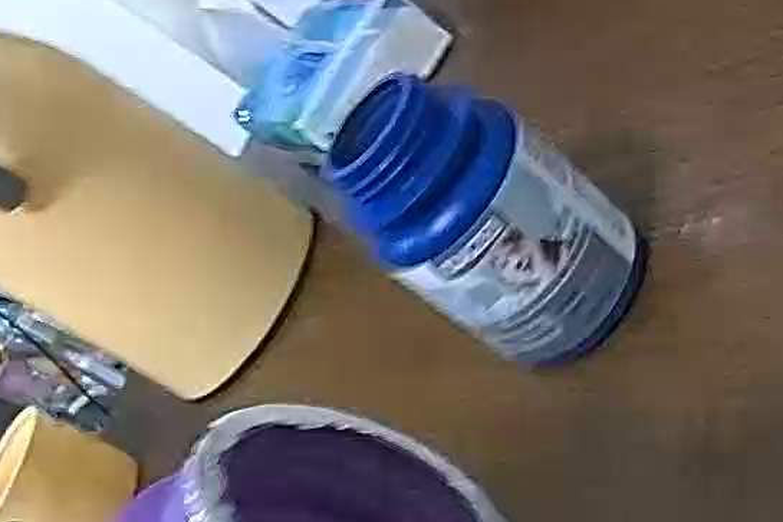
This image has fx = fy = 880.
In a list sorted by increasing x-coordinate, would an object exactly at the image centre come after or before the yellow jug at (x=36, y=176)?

After

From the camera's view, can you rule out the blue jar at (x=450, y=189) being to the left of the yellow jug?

Yes

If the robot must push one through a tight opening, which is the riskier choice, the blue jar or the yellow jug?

The yellow jug

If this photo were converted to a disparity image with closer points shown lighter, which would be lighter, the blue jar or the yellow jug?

The blue jar

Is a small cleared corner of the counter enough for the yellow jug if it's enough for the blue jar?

No

